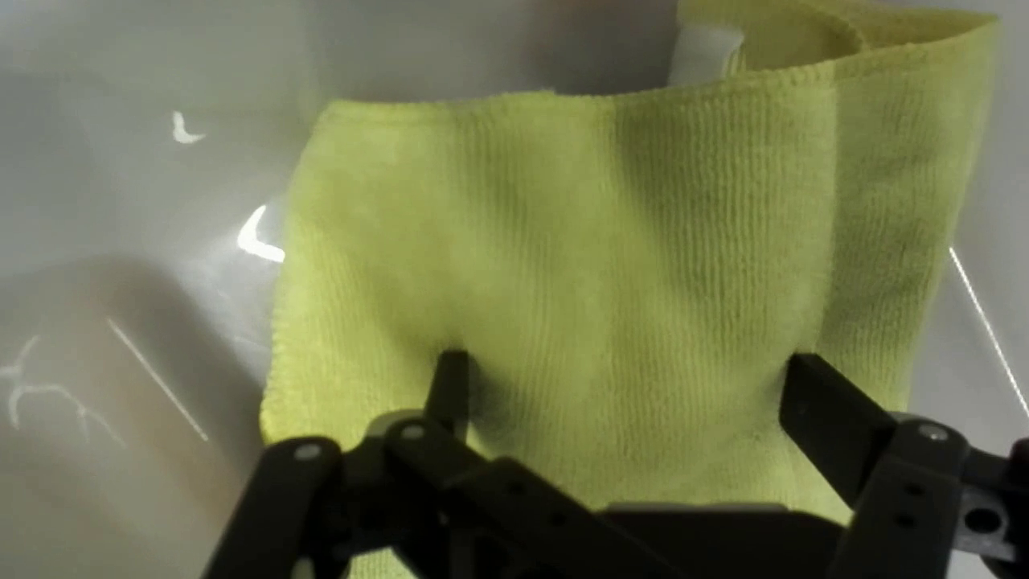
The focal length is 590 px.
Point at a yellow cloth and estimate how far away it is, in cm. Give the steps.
Pixel: (633, 242)
Opposite edges: (290, 196), (937, 280)
Apparent size = sqrt((937 - 290)^2 + (280 - 196)^2) = 652 px
Physical size ≈ 16.7 cm
Depth = focal length * physical size / apparent size = 590 * 16.7 / 652 = 15.1 cm
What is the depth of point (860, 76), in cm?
13.1
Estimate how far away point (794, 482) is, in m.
0.17
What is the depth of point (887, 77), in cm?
13.2
